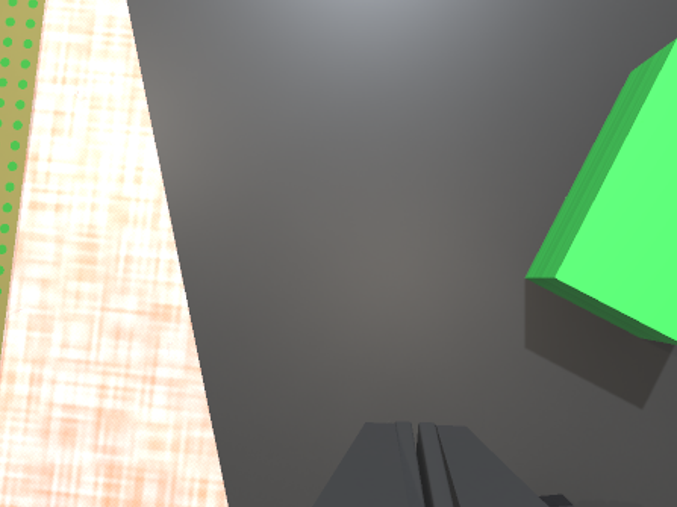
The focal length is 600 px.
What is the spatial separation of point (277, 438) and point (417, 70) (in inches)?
4.34

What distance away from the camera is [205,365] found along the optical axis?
168mm

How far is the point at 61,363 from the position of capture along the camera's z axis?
0.558 ft

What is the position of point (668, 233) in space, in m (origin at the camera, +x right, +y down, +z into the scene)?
(0.078, -0.005, 0.144)

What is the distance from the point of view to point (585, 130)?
170 millimetres

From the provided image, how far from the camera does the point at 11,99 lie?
91.7 cm

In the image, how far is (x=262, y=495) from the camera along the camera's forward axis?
0.546 feet

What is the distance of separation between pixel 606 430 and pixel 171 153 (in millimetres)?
143

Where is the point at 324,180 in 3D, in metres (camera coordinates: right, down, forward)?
(-0.004, -0.021, 0.170)

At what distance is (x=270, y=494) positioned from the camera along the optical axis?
0.546 ft

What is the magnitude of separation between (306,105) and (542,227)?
75 mm

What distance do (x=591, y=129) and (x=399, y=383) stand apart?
0.089 metres

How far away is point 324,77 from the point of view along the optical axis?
0.172m

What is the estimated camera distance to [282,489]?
0.167m

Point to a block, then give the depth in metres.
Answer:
[647,205], 0.144 metres
